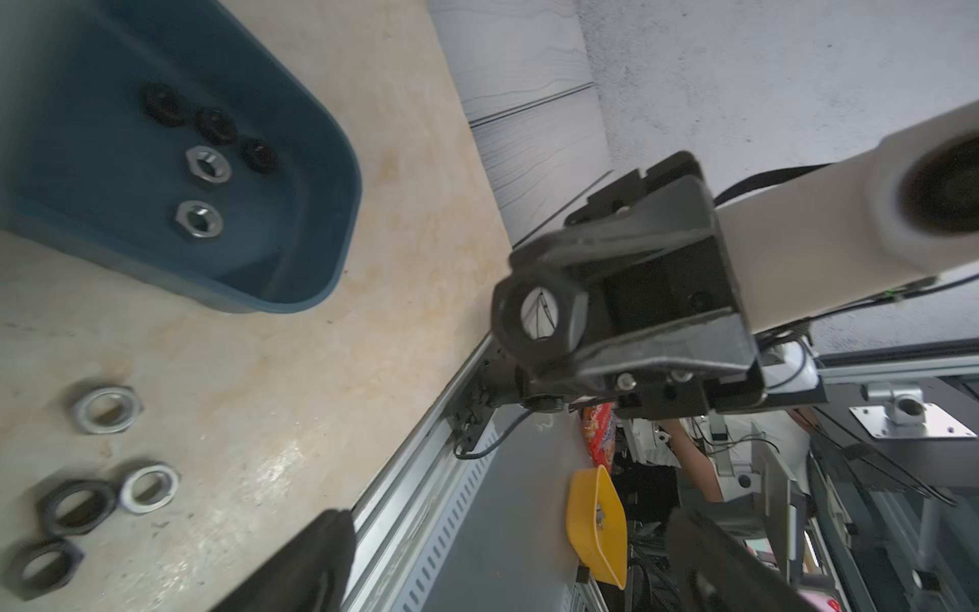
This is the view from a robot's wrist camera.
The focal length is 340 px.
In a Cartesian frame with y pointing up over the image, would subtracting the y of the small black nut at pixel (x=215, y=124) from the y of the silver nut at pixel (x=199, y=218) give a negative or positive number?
negative
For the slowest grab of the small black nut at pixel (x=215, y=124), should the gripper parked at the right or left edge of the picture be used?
right
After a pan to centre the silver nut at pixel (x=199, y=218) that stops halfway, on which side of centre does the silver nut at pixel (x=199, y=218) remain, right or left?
left
